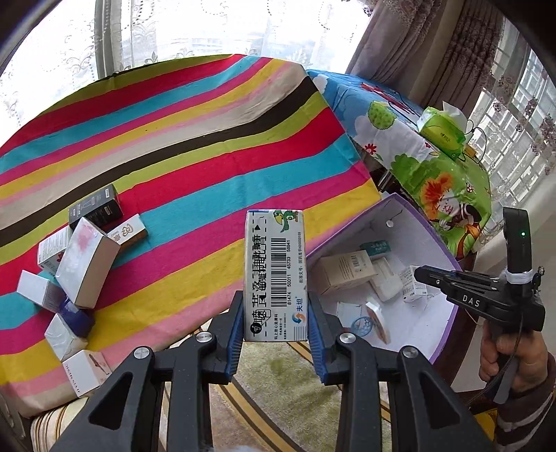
Input: Which would the camera see as farther away: the point at (x=215, y=119) or the point at (x=266, y=223)?
Output: The point at (x=215, y=119) is farther.
Input: Which would the camera see as farther away: the point at (x=164, y=341) or the point at (x=207, y=344)?
Output: The point at (x=164, y=341) is farther.
Input: Which would the camera see as farther away: the point at (x=132, y=233) or the point at (x=233, y=117)?
Output: The point at (x=233, y=117) is farther.
Input: Checking: how far is the point at (x=450, y=209) from the point at (x=164, y=341)? No need to be exact.
Output: Roughly 612 millimeters.
Input: Compute the depth of the point at (x=450, y=209) in camera coordinates. No need to be exact.
Output: About 389 millimeters.
